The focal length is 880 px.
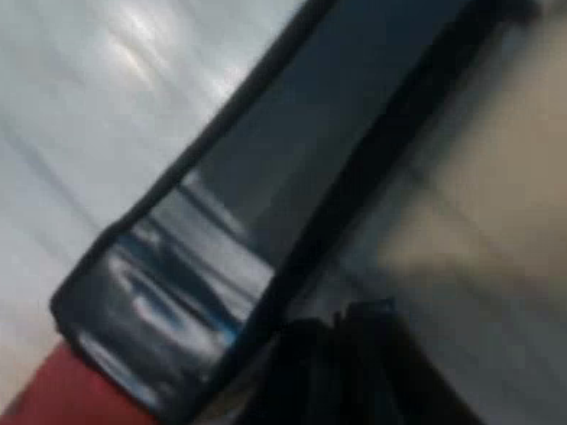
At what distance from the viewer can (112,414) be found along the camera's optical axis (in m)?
0.121

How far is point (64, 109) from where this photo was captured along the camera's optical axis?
13.9cm

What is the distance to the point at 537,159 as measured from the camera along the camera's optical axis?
4.81 inches

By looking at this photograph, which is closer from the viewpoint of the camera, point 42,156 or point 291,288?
point 291,288

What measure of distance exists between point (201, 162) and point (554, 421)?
0.213 ft

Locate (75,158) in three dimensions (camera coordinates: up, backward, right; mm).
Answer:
(9, -140, -32)

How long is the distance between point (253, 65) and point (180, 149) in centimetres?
1.8

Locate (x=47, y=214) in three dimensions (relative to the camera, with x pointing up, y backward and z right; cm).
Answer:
(0.0, -14.4, -3.8)

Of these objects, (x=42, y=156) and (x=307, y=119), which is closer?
(x=307, y=119)

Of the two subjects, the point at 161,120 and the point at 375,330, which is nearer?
the point at 375,330

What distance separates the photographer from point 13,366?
0.498 feet

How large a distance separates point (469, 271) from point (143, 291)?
0.047 m

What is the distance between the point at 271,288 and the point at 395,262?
2.7 centimetres

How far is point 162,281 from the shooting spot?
0.371 ft

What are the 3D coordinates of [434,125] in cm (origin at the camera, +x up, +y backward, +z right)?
(1.3, -12.5, 2.2)

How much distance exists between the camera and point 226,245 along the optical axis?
0.111 m

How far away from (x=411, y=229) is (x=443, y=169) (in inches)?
0.40

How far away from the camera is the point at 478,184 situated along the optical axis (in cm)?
12.5

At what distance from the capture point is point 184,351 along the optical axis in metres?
0.114

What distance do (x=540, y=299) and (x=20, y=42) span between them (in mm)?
87

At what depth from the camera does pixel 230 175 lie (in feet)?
0.361
